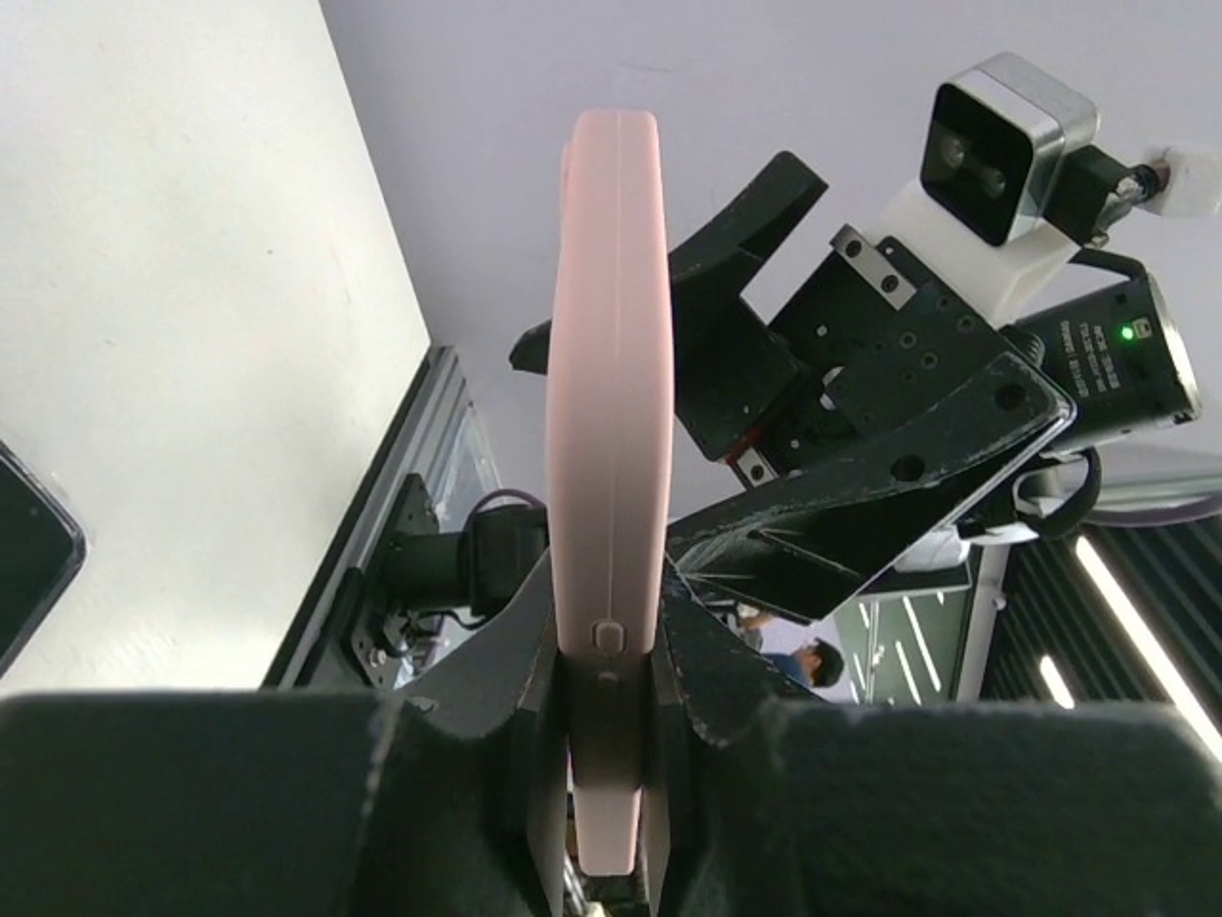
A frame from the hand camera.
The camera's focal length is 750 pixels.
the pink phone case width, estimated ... 0.013m.
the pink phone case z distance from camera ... 0.081m.
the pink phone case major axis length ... 0.118m.
